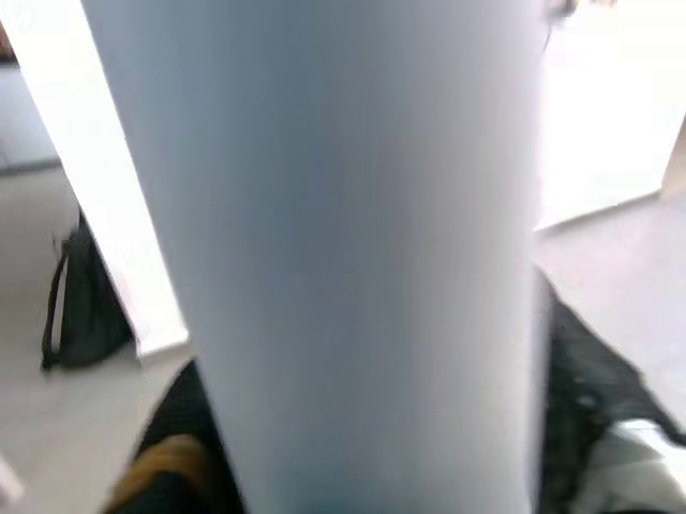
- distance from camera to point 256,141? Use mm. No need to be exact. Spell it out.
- Forty-six millimetres
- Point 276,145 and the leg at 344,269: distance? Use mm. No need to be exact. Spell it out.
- Sixteen millimetres
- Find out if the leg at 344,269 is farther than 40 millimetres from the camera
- Yes
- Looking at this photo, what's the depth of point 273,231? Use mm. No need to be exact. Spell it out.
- Fifty millimetres
